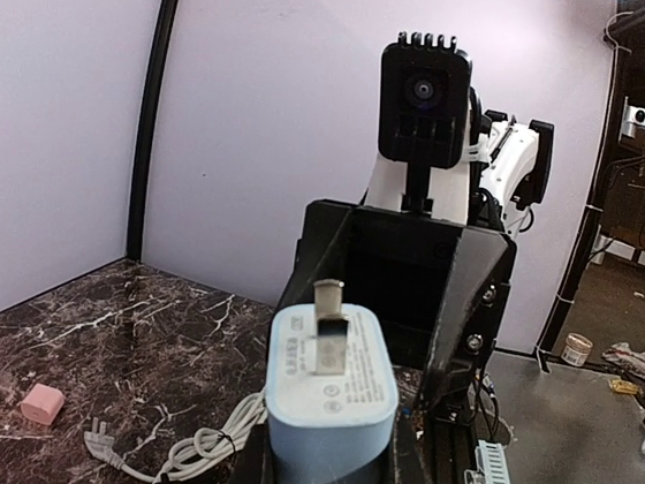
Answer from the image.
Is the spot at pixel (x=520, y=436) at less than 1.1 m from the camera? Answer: Yes
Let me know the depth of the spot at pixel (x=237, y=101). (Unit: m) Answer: Approximately 0.819 m
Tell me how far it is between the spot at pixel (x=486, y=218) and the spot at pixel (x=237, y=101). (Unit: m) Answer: Approximately 0.676 m
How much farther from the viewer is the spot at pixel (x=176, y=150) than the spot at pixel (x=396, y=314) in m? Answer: Approximately 0.694 m
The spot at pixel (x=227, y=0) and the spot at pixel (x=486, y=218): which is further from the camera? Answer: The spot at pixel (x=227, y=0)
